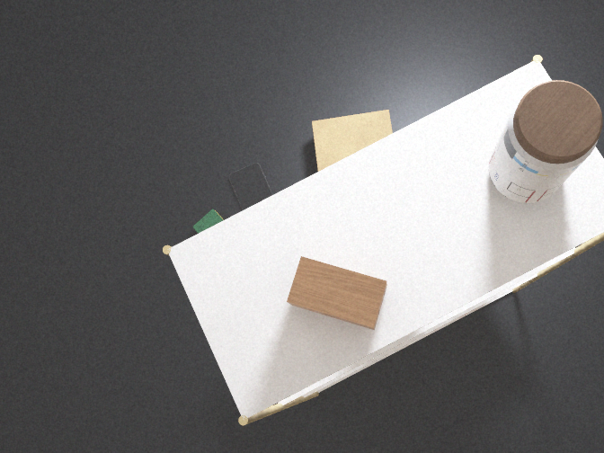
> What depth does the camera see the block at pixel (337, 292) at?
23.2 inches
> Straight-line distance, the jar at pixel (545, 140) to the block at pixel (337, 292)?
9.0 inches
> Which has the larger depth value, the jar at pixel (545, 140) or the spot at (309, 312)?
The spot at (309, 312)
> Let me know the depth of the spot at (547, 236).
24.0 inches
> From the camera's point of view, which is nearer: the spot at (366, 138) or the spot at (412, 256)?
The spot at (412, 256)
> Give me the direct distance from the spot at (547, 236) to the spot at (238, 255).
12.2 inches
